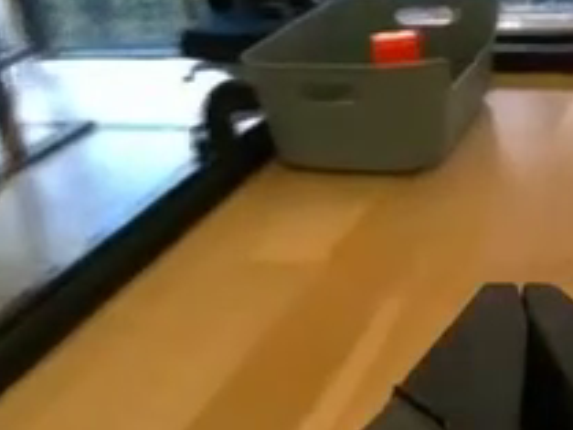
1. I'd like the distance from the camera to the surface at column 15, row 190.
318.7 cm.
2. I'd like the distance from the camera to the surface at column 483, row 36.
70.4 cm.
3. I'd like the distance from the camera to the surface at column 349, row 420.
37.1 cm.
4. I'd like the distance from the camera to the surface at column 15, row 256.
269.0 cm.
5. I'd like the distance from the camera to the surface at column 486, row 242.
48.9 cm.
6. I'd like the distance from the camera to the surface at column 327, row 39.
72.2 cm.
